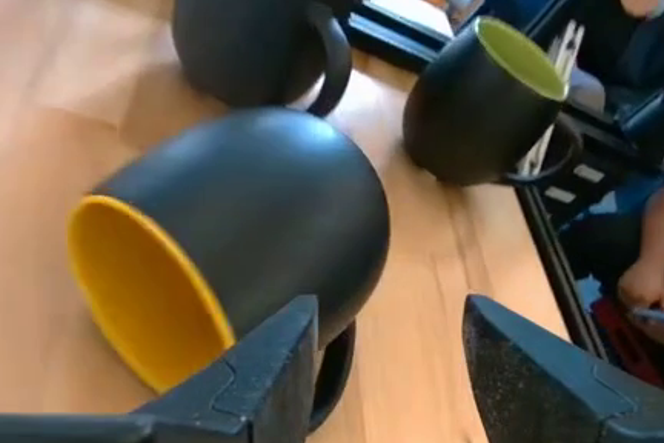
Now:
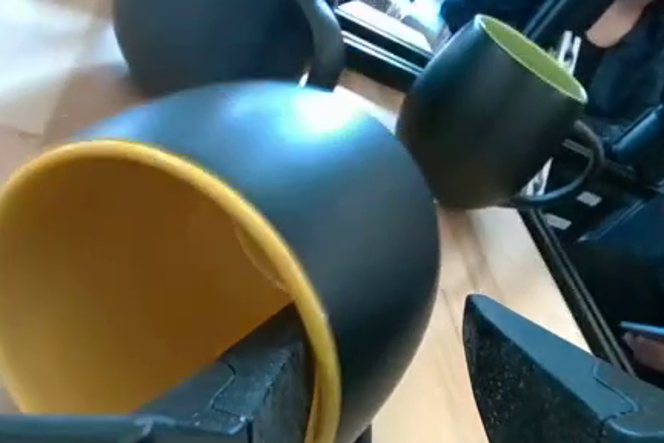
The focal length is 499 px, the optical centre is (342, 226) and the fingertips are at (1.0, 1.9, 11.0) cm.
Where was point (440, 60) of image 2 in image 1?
[439, 62]
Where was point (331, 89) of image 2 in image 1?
[332, 106]
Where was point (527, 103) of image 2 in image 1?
[514, 101]
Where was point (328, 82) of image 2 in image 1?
[337, 90]
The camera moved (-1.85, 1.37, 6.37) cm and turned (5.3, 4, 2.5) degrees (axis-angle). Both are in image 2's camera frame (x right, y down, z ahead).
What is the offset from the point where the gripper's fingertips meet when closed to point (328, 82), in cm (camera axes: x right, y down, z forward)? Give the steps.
In image 1: (337, 90)
Lens distortion: small
With the camera's turn undone = (337, 90) rotated by (-5.3, -4, -2.5) degrees = (298, 139)
Shift in y = 139 - 82 = 57 px
Pixels from centre = 139 - 226 = -87 px
Depth = (focal length · move down - pixels from centre · move ahead) / shift = (499 · 1.37 - (-87) · 6.37) / 57 = (683.63 - (-554.19)) / 57 = 1237.82 / 57 = 21.7 cm
Right of the camera = (x - centre x) · depth / focal length = (328 - 342) · 21.7 / 499 = -0.6 cm
Down from the camera = (y - centre y) · depth / focal length = (82 - 226) · 21.7 / 499 = -6.3 cm
From the fingertips = (right, down, depth) - fingertips = (-0.6, -6.3, 21.7) - (1.0, 1.9, 11.0) = (-1.6, -8.2, 10.7) cm
Would closing now pinch that exact spot? no
